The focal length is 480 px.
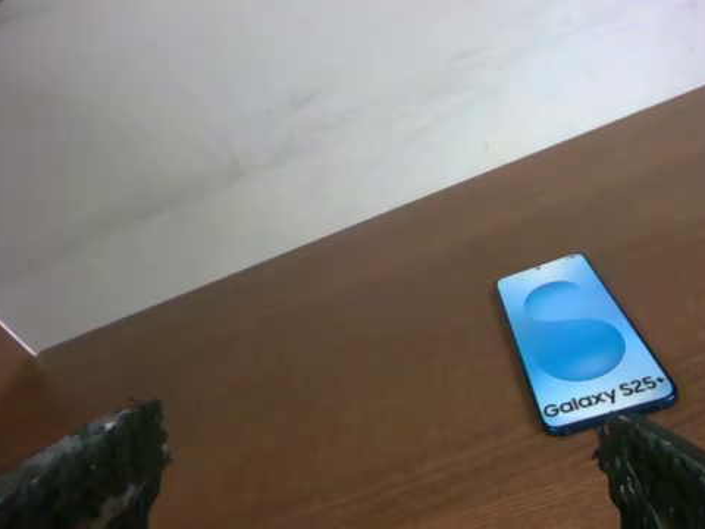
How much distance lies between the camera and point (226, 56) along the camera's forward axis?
1.775 feet

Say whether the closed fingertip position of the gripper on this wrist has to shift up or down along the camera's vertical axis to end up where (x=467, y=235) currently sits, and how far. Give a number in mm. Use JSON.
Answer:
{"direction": "up", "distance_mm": 64}

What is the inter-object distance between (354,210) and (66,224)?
1.209ft

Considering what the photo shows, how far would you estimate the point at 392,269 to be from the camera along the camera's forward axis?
49.5 cm

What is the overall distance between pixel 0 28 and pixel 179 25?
188 mm

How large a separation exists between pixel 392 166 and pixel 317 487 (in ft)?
1.312

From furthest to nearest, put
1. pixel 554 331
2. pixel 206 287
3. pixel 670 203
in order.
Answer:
pixel 206 287
pixel 670 203
pixel 554 331

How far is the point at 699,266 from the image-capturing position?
0.317m

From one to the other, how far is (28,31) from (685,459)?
2.210ft

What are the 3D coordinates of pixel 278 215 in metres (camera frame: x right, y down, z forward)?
(-0.095, -0.064, 0.629)

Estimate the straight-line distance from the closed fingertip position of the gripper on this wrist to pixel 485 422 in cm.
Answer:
21.9

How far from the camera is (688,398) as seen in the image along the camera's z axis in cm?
24.4

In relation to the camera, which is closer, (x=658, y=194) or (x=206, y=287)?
(x=658, y=194)

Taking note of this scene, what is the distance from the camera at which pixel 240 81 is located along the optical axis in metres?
0.553

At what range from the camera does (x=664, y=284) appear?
1.040 ft

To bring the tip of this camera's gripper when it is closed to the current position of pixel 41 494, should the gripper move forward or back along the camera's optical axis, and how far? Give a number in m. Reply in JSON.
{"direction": "back", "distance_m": 0.028}

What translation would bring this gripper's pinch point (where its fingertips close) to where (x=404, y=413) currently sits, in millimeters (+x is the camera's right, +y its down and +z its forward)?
(29, 69, 231)

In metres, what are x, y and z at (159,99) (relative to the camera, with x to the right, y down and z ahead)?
(-0.220, -0.189, 0.564)

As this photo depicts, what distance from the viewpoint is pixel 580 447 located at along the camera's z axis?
0.819 ft

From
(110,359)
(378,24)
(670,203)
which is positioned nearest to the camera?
(670,203)

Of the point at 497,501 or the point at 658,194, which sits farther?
the point at 658,194

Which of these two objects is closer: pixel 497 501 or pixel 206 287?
pixel 497 501

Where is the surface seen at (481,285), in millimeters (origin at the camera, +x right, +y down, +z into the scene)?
(112, 19, 409)

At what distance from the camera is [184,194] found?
61.8cm

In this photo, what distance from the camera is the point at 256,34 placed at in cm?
53.0

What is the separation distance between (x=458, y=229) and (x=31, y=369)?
60.7cm

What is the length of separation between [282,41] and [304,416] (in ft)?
1.310
